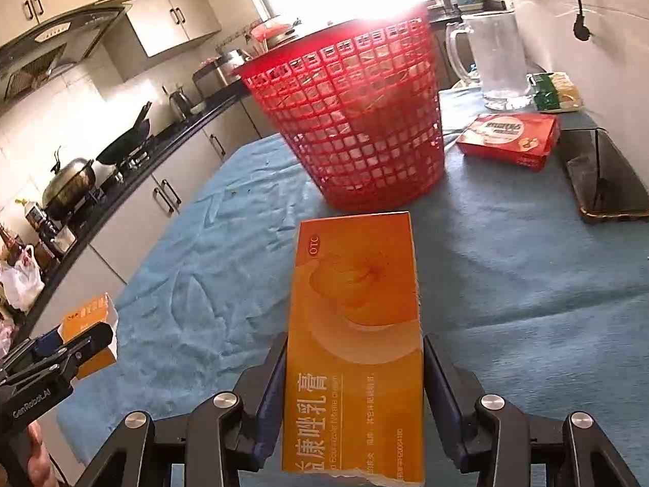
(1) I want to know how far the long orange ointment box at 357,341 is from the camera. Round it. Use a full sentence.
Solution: Measured from the camera, the long orange ointment box at 357,341 is 4 inches away.
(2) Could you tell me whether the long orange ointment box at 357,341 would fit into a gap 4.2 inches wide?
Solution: Yes
